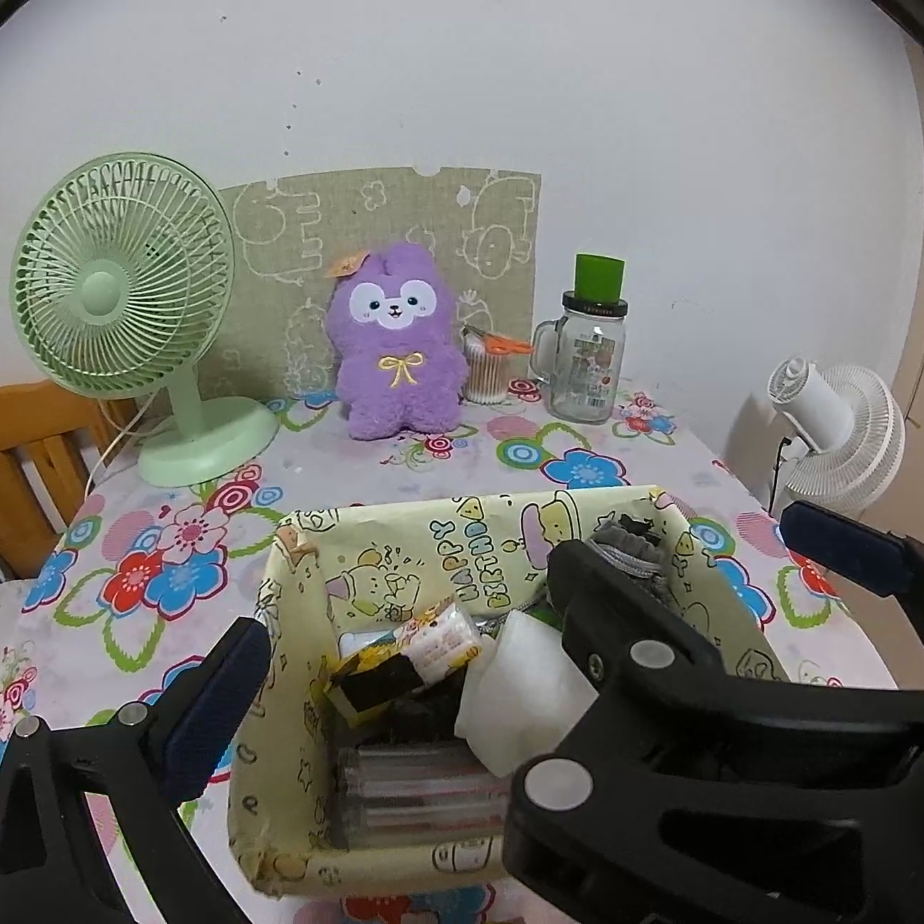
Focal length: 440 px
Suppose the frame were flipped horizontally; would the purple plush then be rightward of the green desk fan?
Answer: no
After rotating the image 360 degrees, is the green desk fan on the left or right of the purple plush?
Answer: left
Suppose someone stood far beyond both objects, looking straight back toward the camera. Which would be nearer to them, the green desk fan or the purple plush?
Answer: the purple plush
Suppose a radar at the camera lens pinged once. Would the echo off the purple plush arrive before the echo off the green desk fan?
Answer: no
